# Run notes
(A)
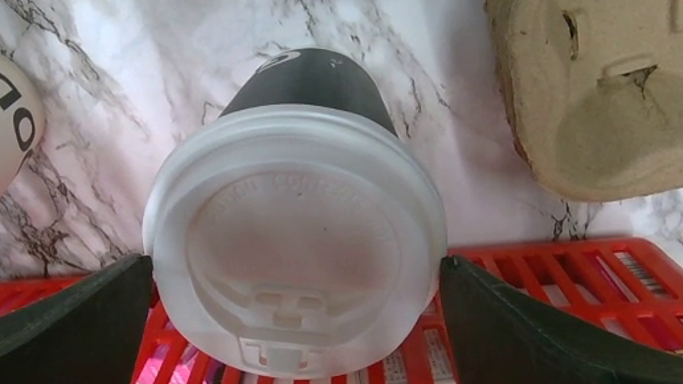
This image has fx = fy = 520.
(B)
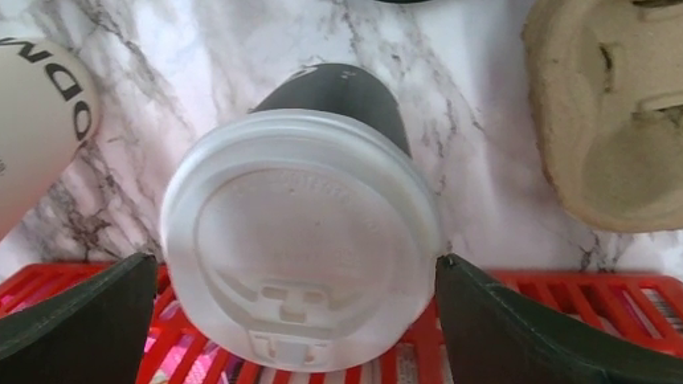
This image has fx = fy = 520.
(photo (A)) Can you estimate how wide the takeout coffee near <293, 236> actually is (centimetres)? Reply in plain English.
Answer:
Measured across, the takeout coffee near <293, 236> comes to 8.5 centimetres.
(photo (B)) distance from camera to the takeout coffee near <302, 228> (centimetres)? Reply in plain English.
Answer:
The distance between the lens and the takeout coffee near <302, 228> is 14.6 centimetres.
